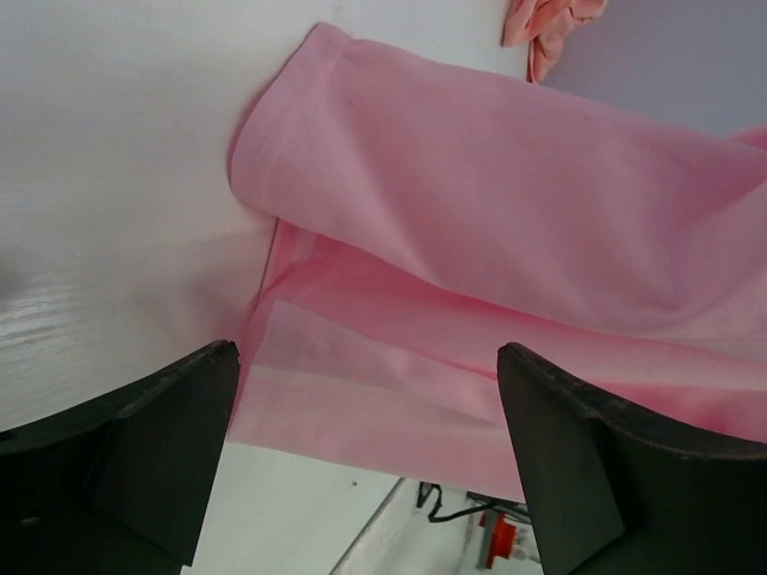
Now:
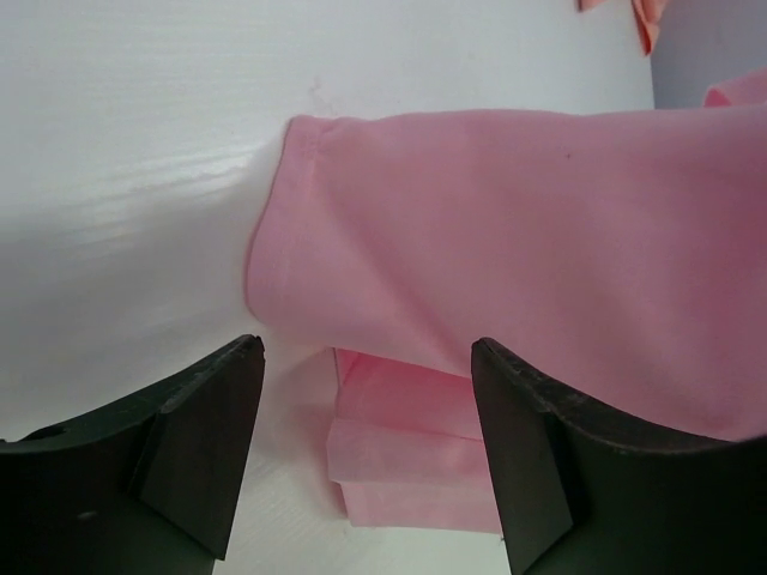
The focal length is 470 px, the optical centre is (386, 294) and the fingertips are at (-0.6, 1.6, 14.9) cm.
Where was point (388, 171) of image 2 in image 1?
[414, 97]
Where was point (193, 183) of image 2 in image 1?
[202, 40]
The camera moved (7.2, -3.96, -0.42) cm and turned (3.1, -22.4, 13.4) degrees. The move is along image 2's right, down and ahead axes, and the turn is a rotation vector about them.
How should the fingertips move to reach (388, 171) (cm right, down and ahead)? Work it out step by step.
In image 1: (414, 97)
Lens distortion: small
Without the rotation = (414, 97) rotated by (-3.1, 22.4, -13.4) degrees = (559, 87)
Disparity in x = 559 - 388 = 171 px
Pixels from centre = 559 - 386 = 173 px
Depth = (focal length · move right - pixels from centre · move ahead) / disparity = (470 · 7.2 - 173 · (-0.42)) / 171 = (3384 - (-72.66)) / 171 = 3456.66 / 171 = 20.2 cm
Right of the camera = (x - centre x) · depth / focal length = (388 - 386) · 20.2 / 470 = 0.1 cm
Down from the camera = (y - centre y) · depth / focal length = (171 - 294) · 20.2 / 470 = -5.3 cm
From the fingertips = (right, down, depth) - fingertips = (0.1, -5.3, 20.2) - (-0.6, 1.6, 14.9) = (0.7, -6.9, 5.3) cm
Between the fingers? no
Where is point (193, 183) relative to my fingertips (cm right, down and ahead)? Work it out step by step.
In image 1: (202, 40)
Lens distortion: small
Without the rotation = (202, 40) rotated by (-3.1, 22.4, -13.4) degrees = (351, 116)
Disparity in x = 351 - 193 = 158 px
Pixels from centre = 351 - 386 = -35 px
Depth = (focal length · move right - pixels from centre · move ahead) / disparity = (470 · 7.2 - (-35) · (-0.42)) / 158 = (3384 - 14.7) / 158 = 3369.3 / 158 = 21.3 cm
Right of the camera = (x - centre x) · depth / focal length = (193 - 386) · 21.3 / 470 = -8.7 cm
Down from the camera = (y - centre y) · depth / focal length = (183 - 294) · 21.3 / 470 = -5.0 cm
From the fingertips = (right, down, depth) - fingertips = (-8.7, -5.0, 21.3) - (-0.6, 1.6, 14.9) = (-8.1, -6.6, 6.4) cm
Between the fingers? no
